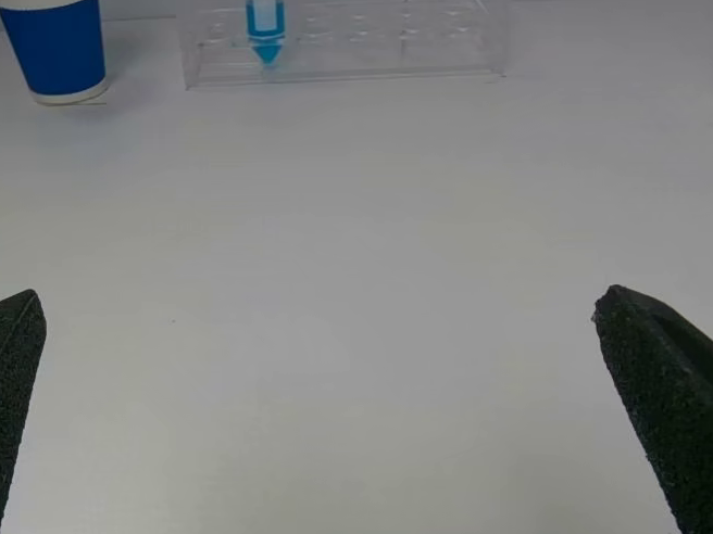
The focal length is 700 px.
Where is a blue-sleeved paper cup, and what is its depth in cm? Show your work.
Position in the image: (46, 2)
Edge pixels: (9, 36), (99, 15)
Size in the image = sqrt((99 - 9)^2 + (36 - 15)^2) = 92 px
True size: about 6.4 cm
Distance = focal length * true size / size in the image = 700 * 6.4 / 92 = 48.7 cm
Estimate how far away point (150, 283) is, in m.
0.348
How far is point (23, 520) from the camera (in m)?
0.250
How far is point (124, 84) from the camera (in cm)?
54.6
